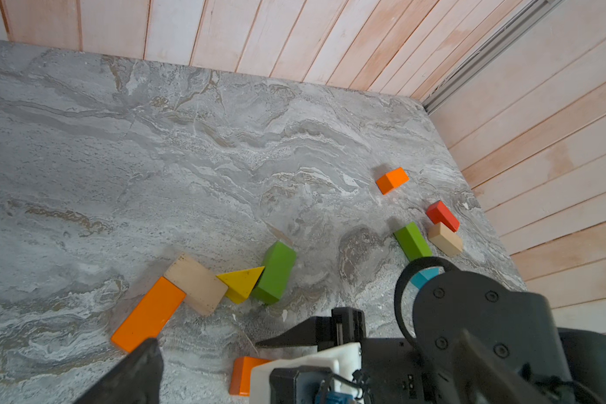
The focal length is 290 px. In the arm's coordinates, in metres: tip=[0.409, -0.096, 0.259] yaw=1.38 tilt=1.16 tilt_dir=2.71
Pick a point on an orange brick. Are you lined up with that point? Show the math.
Orange brick: at (144, 323)
Where the gripper would land if it went straight down: (180, 386)
Gap right in the image ≈ -0.043 m
Gap up in the image ≈ 0.040 m
Image right, in the arm's axes = (cos(yaw), sin(yaw)) = (cos(1.38), sin(1.38)) = (0.190, 0.982)
Image up, in the arm's axes = (-sin(yaw), cos(yaw)) = (-0.982, 0.190)
Move = gap right × image right + gap up × image up = -0.043 × (0.190, 0.982) + 0.040 × (-0.982, 0.190) = (-0.047, -0.035) m
Goal = tip + move = (0.409, -0.096) + (-0.047, -0.035) = (0.362, -0.131) m
Length of the move = √((-0.047)² + (-0.035)²) = 0.059 m
Lined up (within 0.02 m)? 0.059 ≥ 0.02, so no
